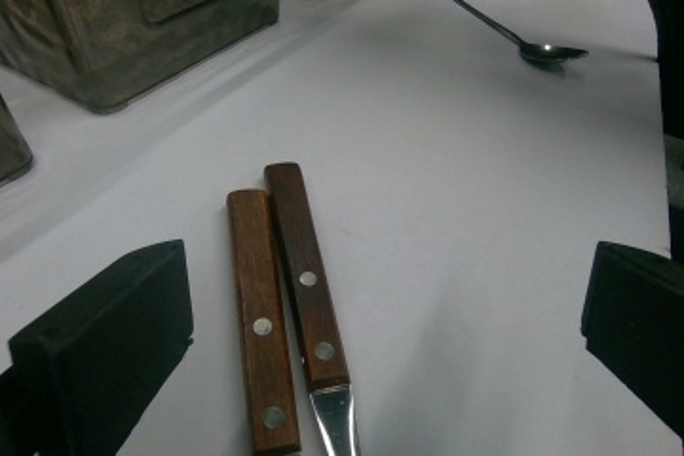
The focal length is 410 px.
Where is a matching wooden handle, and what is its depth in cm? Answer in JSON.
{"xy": [265, 346], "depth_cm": 12.4}
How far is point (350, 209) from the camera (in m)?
0.180
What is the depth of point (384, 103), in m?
0.238
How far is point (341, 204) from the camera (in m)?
0.181
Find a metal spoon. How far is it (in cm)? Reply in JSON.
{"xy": [544, 54], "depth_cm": 29.3}
